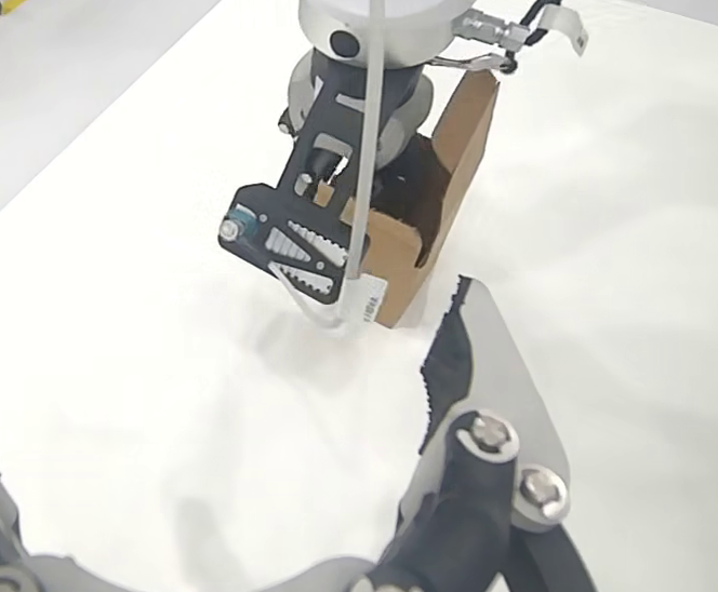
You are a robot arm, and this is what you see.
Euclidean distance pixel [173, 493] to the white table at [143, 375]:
8.6 centimetres
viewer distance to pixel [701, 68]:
59.7 centimetres
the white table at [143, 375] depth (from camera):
35.7 centimetres
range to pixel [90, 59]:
148.8 centimetres
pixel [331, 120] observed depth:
23.7 centimetres
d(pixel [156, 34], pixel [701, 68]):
153.1 centimetres
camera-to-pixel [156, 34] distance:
157.1 centimetres
